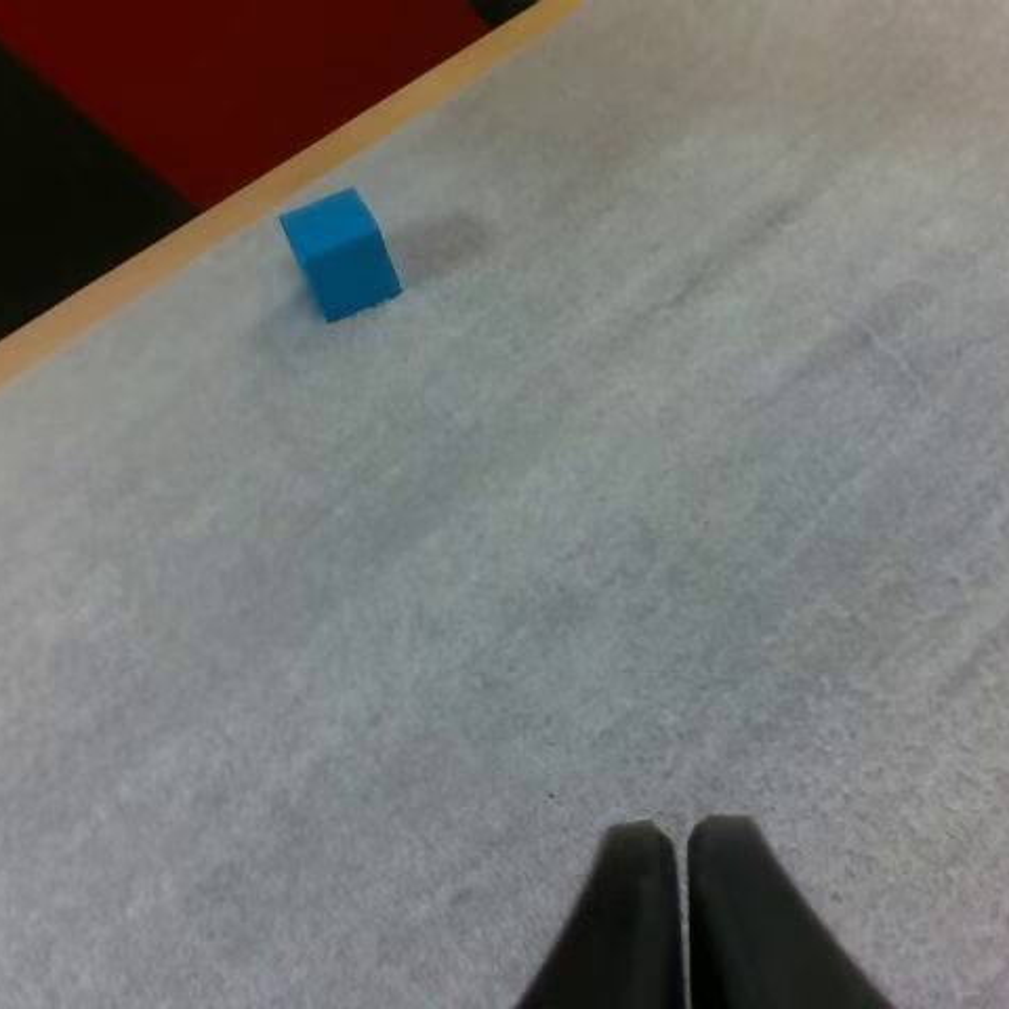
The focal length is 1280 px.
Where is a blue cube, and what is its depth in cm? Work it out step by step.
Location: (333, 236)
Opposite edges: (319, 201), (365, 307)
Span in the image = √((365 - 319)² + (307 - 201)²) = 116 px
True span ≈ 5.2 cm
Depth = focal length · true span / span in the image = 1280 · 5.2 / 116 = 57.4 cm
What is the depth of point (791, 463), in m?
0.510
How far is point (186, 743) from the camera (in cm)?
46.6
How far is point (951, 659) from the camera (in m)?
0.444
